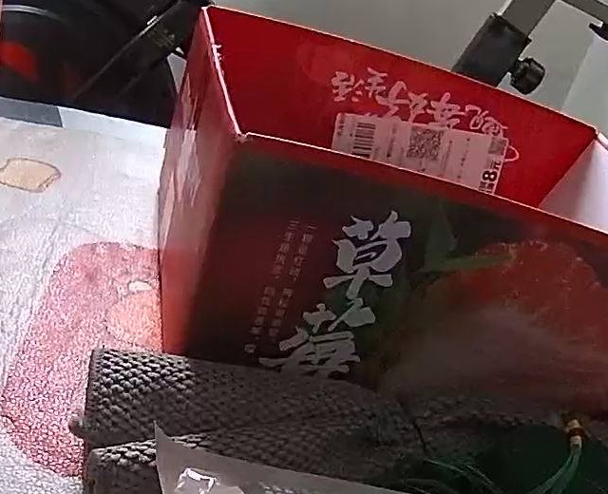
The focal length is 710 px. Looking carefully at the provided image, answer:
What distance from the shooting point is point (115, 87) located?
3.094ft

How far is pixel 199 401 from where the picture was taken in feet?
0.857

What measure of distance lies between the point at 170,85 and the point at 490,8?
0.591m

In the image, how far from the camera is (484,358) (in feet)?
1.032

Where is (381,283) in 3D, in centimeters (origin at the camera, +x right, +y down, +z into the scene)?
(3.1, 1.4, 28.5)

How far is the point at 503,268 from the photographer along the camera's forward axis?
289 mm

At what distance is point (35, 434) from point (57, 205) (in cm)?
19.5

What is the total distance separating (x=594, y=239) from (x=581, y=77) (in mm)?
1071

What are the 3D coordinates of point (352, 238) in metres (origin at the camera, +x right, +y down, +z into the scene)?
(0.019, -0.003, 0.272)

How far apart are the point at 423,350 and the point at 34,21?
0.819 metres

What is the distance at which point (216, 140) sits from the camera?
272mm

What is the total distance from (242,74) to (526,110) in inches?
8.13

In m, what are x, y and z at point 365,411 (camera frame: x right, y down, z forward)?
(0.026, 0.068, 0.291)

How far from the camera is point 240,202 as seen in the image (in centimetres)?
25.7

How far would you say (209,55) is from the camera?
1.120 ft

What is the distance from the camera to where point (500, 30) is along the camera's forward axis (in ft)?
3.110

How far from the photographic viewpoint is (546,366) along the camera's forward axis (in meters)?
0.323
